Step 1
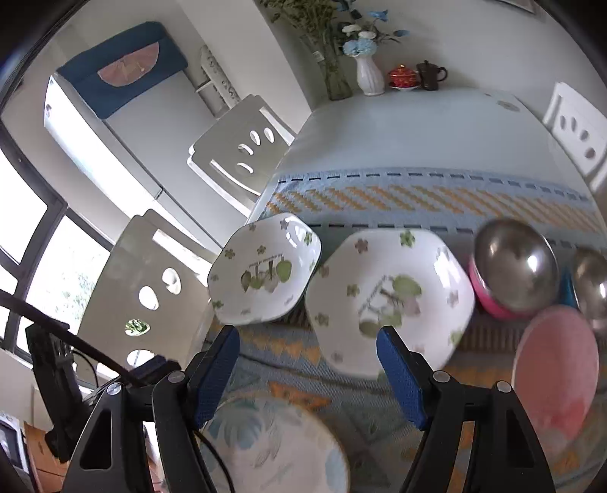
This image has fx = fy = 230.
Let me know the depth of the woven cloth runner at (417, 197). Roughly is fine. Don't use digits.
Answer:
thirty-four centimetres
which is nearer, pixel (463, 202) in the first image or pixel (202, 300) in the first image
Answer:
pixel (463, 202) in the first image
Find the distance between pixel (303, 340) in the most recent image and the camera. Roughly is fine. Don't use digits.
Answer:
twenty-nine centimetres
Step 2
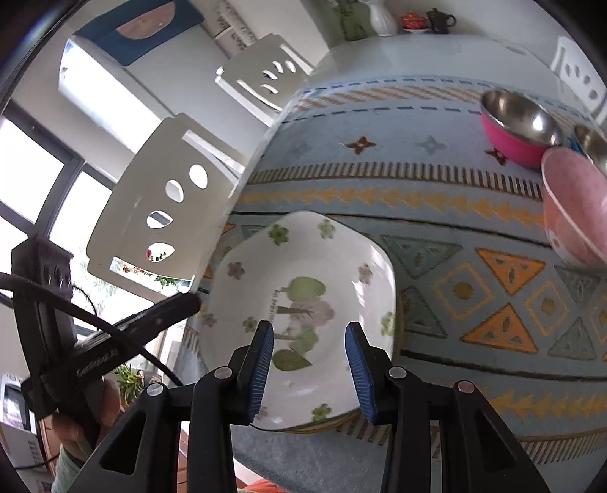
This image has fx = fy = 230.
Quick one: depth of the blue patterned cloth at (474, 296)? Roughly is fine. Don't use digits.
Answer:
seventeen centimetres
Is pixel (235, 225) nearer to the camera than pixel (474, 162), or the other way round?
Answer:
pixel (474, 162)
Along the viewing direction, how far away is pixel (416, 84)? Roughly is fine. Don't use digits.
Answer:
thirty-one centimetres
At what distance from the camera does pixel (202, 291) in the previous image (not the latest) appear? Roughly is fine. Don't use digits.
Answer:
forty-six centimetres
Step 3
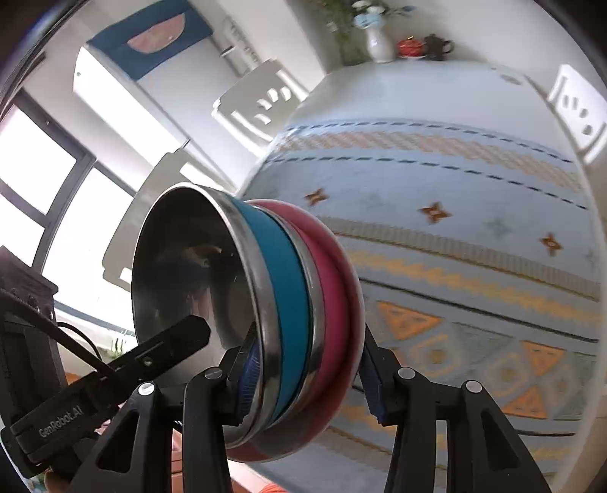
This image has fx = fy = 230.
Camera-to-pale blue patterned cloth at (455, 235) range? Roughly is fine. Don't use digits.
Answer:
twenty-seven centimetres
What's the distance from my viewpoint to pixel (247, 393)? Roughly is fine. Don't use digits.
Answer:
seven centimetres
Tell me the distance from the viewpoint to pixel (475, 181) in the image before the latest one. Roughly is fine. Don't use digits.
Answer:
twenty centimetres
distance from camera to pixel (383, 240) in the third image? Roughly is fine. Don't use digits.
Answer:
thirty-one centimetres
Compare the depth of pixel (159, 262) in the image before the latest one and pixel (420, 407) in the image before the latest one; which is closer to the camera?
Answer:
pixel (420, 407) in the image before the latest one
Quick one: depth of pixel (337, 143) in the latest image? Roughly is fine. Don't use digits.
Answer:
forty-four centimetres
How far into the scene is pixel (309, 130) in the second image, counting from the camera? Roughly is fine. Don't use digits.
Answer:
thirty-six centimetres
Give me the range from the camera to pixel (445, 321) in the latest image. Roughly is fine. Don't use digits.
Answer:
twenty-three centimetres
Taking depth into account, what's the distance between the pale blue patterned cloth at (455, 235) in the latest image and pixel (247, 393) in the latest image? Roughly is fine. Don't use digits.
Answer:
thirty-one centimetres
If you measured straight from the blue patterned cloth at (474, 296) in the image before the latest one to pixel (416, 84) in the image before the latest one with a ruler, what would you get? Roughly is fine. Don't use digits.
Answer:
forty-one centimetres
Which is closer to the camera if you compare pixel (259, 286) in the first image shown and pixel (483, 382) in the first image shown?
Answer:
pixel (483, 382) in the first image shown
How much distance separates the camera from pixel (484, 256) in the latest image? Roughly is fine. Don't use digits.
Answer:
twenty-four centimetres
